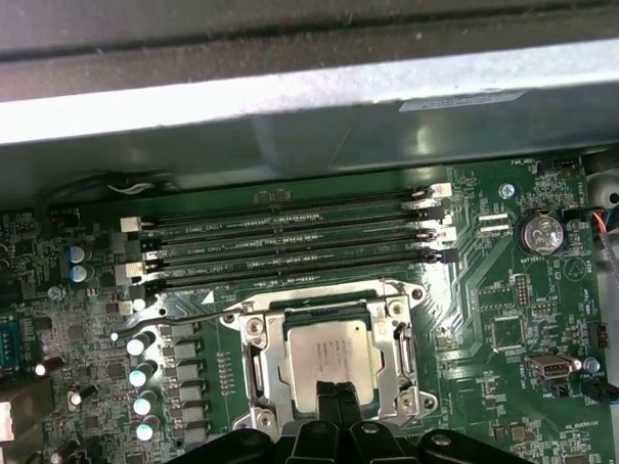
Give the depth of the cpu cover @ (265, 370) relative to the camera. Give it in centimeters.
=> 19 cm.
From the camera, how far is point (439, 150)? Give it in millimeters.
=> 170 mm.
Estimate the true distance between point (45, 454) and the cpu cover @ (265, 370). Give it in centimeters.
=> 12 cm.
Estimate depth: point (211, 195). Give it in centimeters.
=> 20 cm.
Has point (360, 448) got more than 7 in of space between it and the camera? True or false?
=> False.
